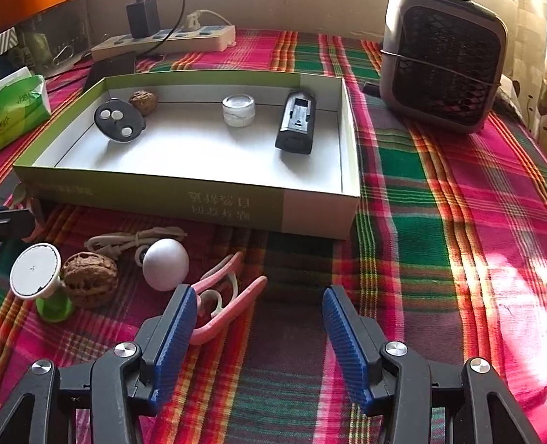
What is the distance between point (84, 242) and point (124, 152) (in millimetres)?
97

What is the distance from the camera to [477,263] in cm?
15.5

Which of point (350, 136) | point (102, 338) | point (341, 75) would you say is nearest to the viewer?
point (102, 338)

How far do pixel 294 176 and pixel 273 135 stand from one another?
5.1 centimetres

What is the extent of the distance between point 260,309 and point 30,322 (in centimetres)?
13.6

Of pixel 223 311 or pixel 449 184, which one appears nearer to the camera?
pixel 223 311

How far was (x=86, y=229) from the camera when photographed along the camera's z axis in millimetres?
167

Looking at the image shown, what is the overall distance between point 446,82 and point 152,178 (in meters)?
0.249

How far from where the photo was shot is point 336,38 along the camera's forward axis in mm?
441

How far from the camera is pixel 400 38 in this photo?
0.673ft

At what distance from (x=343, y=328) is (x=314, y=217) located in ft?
0.241

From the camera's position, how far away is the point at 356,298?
143 mm

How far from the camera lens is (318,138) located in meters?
0.227

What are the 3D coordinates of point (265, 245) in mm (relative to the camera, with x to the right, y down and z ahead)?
(-4, 13, 163)

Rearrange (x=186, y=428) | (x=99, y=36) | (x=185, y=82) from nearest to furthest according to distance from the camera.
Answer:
(x=186, y=428), (x=185, y=82), (x=99, y=36)

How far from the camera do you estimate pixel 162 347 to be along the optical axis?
7.7 cm

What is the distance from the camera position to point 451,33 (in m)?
0.180

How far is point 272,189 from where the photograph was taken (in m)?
0.144

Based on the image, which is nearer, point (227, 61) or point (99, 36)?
point (227, 61)

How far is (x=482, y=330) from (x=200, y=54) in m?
0.442

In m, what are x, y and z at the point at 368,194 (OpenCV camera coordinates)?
(0.064, -0.018, 0.192)

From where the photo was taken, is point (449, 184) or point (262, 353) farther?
point (449, 184)

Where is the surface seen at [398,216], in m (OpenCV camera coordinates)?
(0.080, -0.003, 0.178)
